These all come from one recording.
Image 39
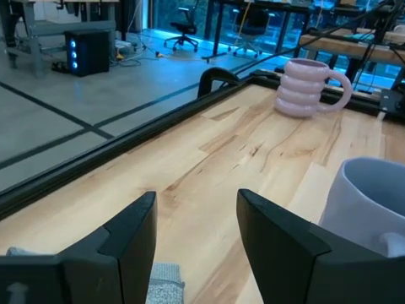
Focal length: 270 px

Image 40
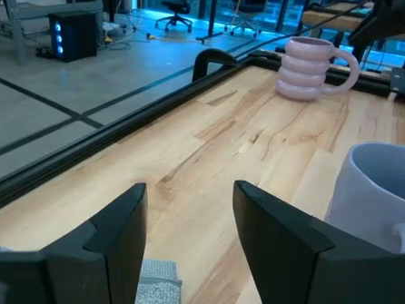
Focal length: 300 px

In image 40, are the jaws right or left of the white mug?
Left
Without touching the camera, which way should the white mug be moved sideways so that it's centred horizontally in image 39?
Left
